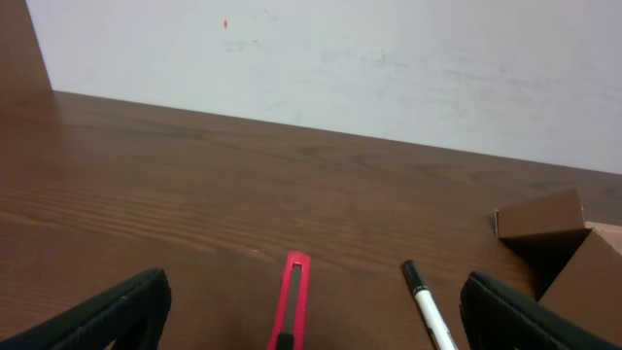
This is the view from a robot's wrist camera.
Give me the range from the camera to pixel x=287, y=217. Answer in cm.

38.6 centimeters

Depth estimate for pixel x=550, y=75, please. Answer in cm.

54.1 centimeters

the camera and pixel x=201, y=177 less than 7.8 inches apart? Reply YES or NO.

NO

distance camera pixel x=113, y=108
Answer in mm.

601 millimeters

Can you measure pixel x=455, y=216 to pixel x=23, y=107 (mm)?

746 millimeters

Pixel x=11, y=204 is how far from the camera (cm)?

34.8 centimeters

